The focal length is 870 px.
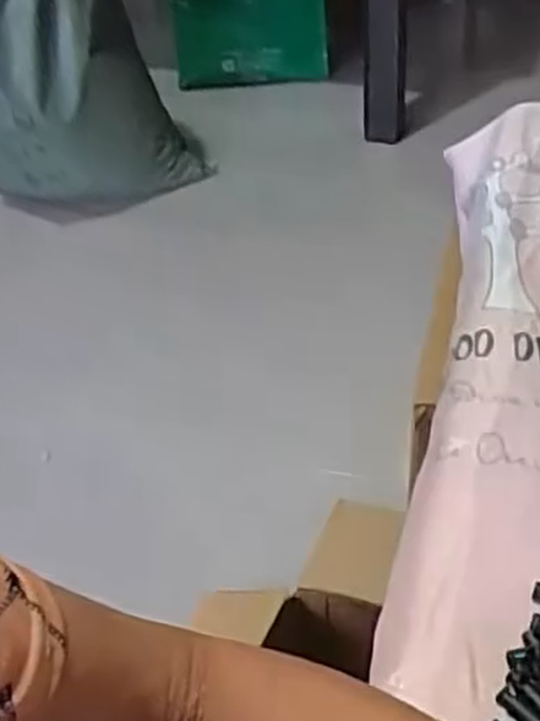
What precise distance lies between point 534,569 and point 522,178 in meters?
0.410

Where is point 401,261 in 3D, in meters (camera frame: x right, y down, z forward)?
(0.260, -0.189, 1.747)

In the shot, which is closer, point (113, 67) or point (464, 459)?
point (464, 459)

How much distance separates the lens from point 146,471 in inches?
90.29

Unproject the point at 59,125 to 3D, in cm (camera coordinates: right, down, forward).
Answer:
(-35.2, -38.6, 155.9)

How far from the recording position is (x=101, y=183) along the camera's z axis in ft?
5.412

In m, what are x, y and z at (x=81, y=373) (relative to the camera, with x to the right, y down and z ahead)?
(-0.486, 0.043, 2.292)

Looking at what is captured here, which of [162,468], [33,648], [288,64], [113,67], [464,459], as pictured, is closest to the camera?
[33,648]

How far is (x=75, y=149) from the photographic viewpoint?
158.7cm

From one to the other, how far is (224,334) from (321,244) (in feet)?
1.242

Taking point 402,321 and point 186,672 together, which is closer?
point 186,672

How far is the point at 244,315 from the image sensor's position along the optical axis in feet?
6.603

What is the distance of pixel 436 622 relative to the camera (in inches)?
16.10

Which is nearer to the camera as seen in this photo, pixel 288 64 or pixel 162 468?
pixel 288 64

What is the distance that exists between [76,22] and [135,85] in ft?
0.475

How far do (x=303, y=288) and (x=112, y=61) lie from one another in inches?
21.46

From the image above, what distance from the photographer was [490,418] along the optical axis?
1.651 ft

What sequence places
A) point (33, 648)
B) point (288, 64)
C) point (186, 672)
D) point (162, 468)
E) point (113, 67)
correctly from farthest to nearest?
point (162, 468) > point (288, 64) > point (113, 67) > point (186, 672) > point (33, 648)

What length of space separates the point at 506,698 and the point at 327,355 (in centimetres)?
148.8

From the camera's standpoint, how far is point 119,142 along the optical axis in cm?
161.0

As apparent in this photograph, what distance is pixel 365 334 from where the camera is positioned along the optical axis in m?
1.737

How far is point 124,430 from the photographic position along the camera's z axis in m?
2.299

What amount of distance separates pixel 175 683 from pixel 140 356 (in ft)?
6.317
